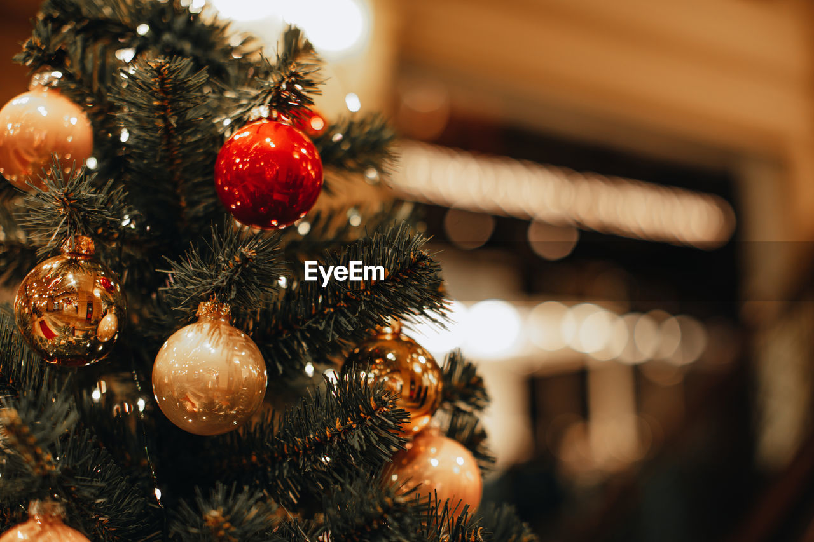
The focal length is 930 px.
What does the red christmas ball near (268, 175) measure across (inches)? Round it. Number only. 2
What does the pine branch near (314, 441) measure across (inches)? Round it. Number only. 2
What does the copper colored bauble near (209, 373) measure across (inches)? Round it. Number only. 2
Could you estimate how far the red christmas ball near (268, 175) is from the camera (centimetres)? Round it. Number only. 50
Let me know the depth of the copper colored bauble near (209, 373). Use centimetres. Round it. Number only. 47
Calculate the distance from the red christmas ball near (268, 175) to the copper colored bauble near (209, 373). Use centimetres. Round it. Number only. 11
